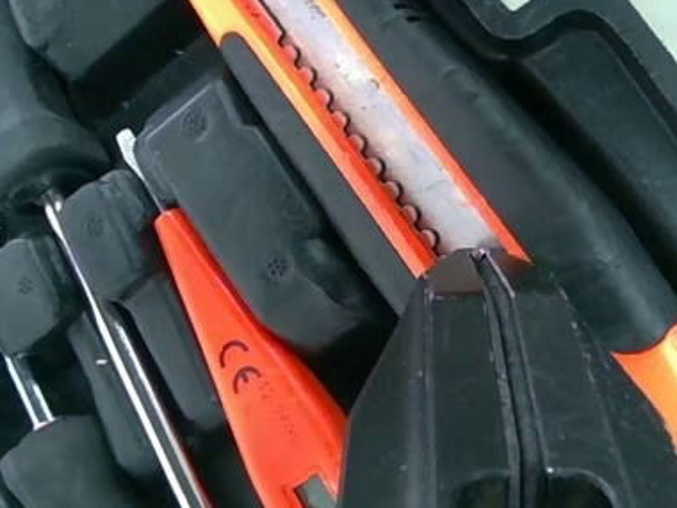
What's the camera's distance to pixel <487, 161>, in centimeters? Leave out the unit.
9.8
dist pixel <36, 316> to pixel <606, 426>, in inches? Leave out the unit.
4.2
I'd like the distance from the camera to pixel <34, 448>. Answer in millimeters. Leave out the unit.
131
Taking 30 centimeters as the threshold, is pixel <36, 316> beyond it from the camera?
No.
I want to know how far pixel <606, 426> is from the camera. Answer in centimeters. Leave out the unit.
6.3
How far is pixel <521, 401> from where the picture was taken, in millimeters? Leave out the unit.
64
